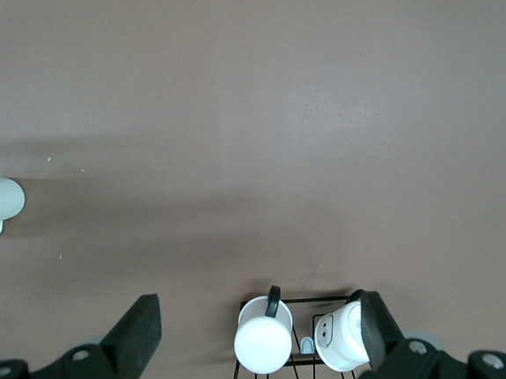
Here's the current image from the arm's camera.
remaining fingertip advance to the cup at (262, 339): 12.1 in
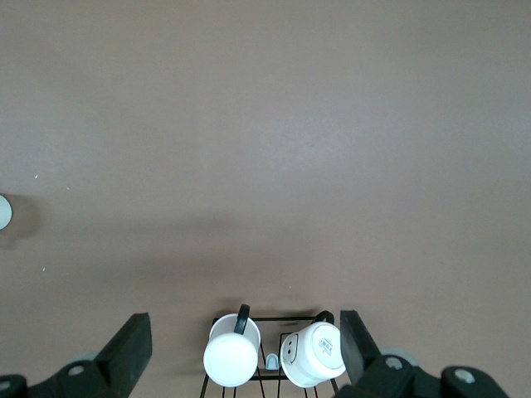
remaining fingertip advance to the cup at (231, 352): 12.1 in
